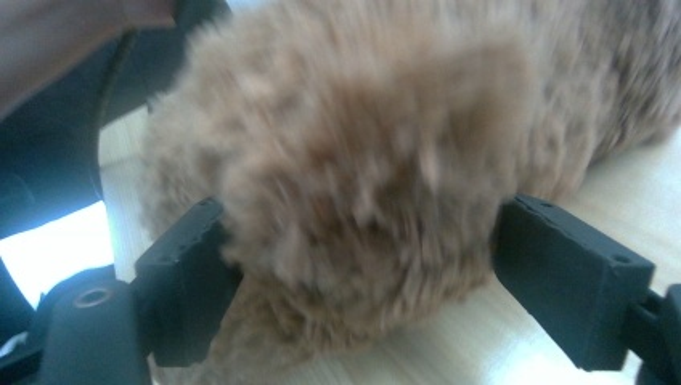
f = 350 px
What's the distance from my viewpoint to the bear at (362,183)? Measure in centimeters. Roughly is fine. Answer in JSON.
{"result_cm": 8}
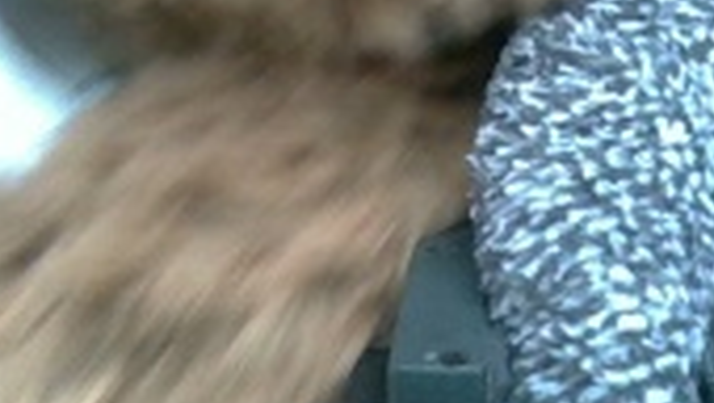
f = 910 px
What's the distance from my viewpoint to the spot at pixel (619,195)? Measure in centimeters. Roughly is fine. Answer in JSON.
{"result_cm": 9}
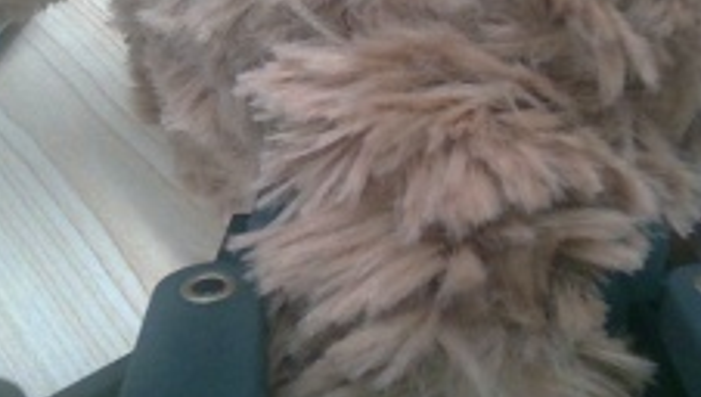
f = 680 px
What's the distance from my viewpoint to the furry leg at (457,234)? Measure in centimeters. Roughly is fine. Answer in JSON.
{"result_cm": 7}
